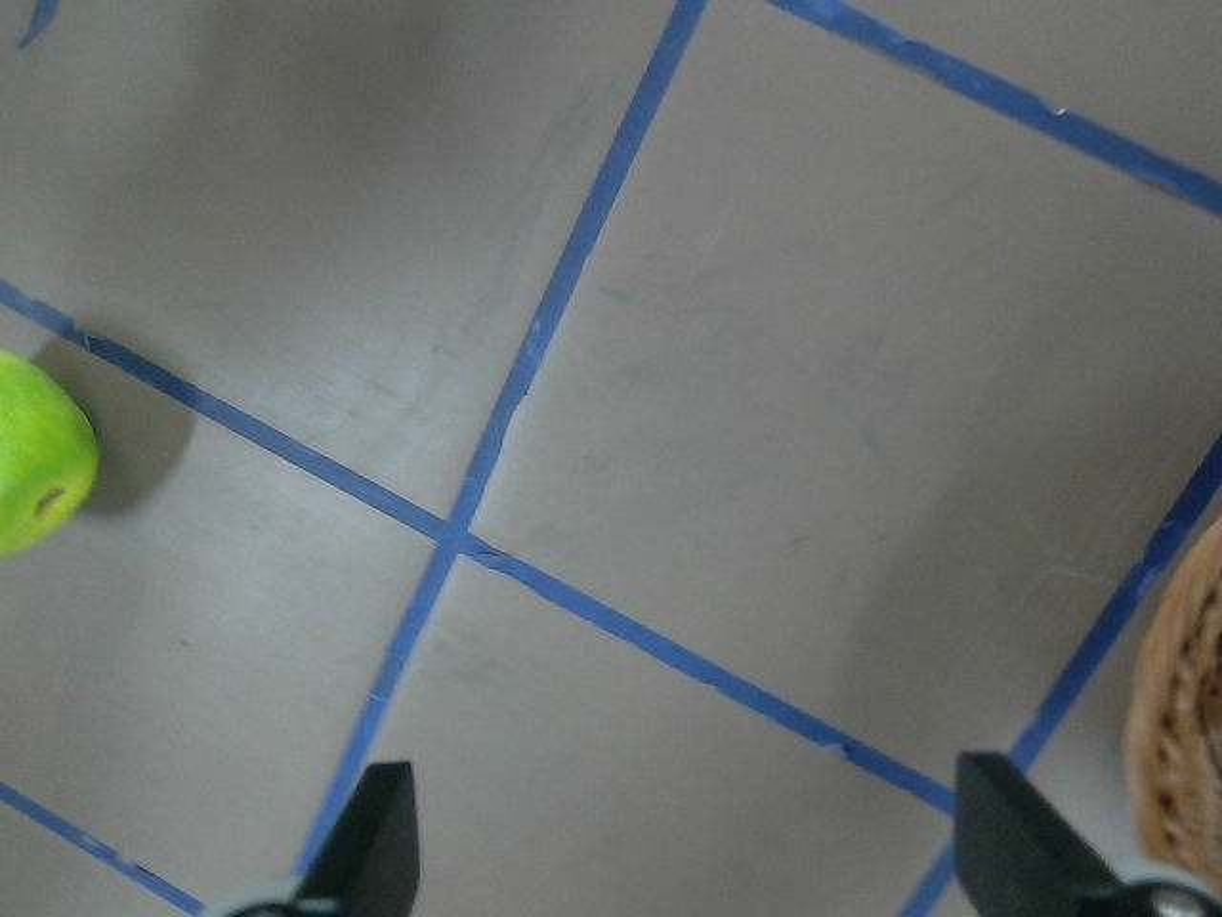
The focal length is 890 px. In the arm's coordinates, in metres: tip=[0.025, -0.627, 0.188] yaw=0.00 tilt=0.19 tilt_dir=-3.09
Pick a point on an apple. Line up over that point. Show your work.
Apple: pixel (48, 444)
Spot straight below the gripper: (737, 545)
Offset right in the image ≈ -0.274 m
Offset up in the image ≈ 0.045 m
Image right, in the arm's axes = (cos(yaw), sin(yaw)) = (cos(0.00), sin(0.00)) = (1.000, 0.000)
Image up, in the arm's axes = (-sin(yaw), cos(yaw)) = (0.000, 1.000)
Move = offset right × image right + offset up × image up = -0.274 × (1.000, 0.000) + 0.045 × (0.000, 1.000) = (-0.274, 0.045) m
Target = tip + move = (0.025, -0.627) + (-0.274, 0.045) = (-0.249, -0.582) m
Length of the move = √((-0.274)² + 0.045²) = 0.278 m
Lined up before moving (within 0.02 m)? 0.278 ≥ 0.02, so no
